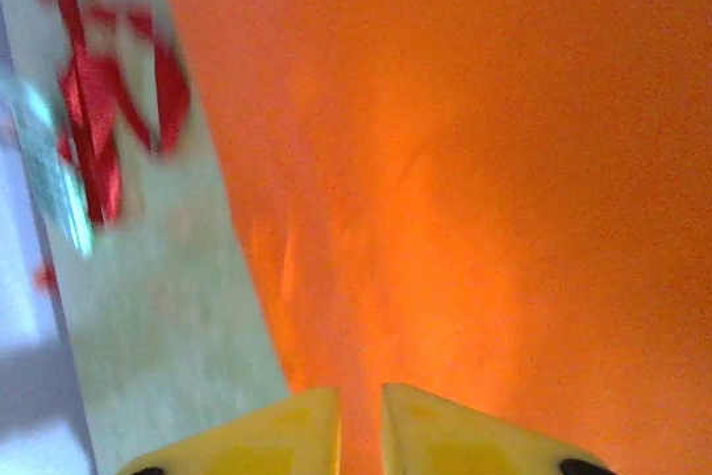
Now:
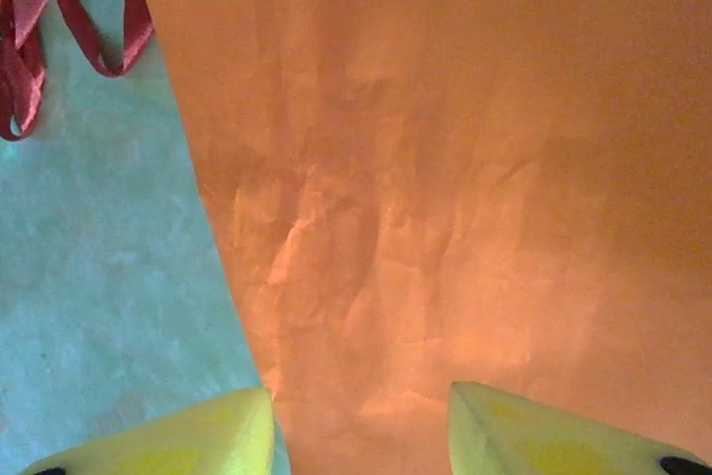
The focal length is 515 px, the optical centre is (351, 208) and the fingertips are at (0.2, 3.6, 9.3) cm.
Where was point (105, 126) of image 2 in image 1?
[164, 205]
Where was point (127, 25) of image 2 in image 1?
[162, 111]
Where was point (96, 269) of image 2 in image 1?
[175, 334]
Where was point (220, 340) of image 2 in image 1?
[270, 384]
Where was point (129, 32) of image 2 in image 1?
[168, 117]
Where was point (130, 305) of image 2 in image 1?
[202, 363]
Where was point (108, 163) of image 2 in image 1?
[171, 237]
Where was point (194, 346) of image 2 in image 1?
[251, 394]
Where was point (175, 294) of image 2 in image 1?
[232, 346]
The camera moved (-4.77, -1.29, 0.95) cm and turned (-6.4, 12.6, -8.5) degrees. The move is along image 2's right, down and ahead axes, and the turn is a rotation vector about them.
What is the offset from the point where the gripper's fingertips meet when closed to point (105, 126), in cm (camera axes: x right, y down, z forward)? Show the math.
In image 1: (164, 205)
Lens distortion: small
Corrected for the turn = (164, 205) rotated by (6.4, -12.6, 8.5) degrees = (27, 103)
Shift in x = 27 - 105 = -78 px
Pixels from centre = 27 - 351 = -324 px
Depth = (focal length · move right - pixels from centre · move ahead) / shift = (515 · (-4.77) - (-324) · 0.95) / (-78) = (-2456.55 - (-307.8)) / (-78) = -2148.75 / (-78) = 27.5 cm
Right of the camera = (x - centre x) · depth / focal length = (105 - 351) · 27.5 / 515 = -13.1 cm
Down from the camera = (y - centre y) · depth / focal length = (126 - 208) · 27.5 / 515 = -4.4 cm
From the fingertips = (right, down, depth) - fingertips = (-13.1, -4.4, 27.5) - (0.2, 3.6, 9.3) = (-13.3, -8.0, 18.2) cm
If I closed now, would that point be between the fingertips? no
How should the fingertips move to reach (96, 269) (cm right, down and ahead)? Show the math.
In image 1: (175, 334)
Lens distortion: small
Corrected for the turn = (175, 334) rotated by (6.4, -12.6, 8.5) degrees = (26, 246)
Shift in x = 26 - 96 = -70 px
Pixels from centre = 26 - 351 = -325 px
Depth = (focal length · move right - pixels from centre · move ahead) / shift = (515 · (-4.77) - (-325) · 0.95) / (-70) = (-2456.55 - (-308.75)) / (-70) = -2147.8 / (-70) = 30.7 cm
Right of the camera = (x - centre x) · depth / focal length = (96 - 351) · 30.7 / 515 = -15.2 cm
Down from the camera = (y - centre y) · depth / focal length = (269 - 208) · 30.7 / 515 = 3.6 cm
From the fingertips = (right, down, depth) - fingertips = (-15.2, 3.6, 30.7) - (0.2, 3.6, 9.3) = (-15.4, 0.0, 21.4) cm
If I closed now, would that point be between the fingertips? no
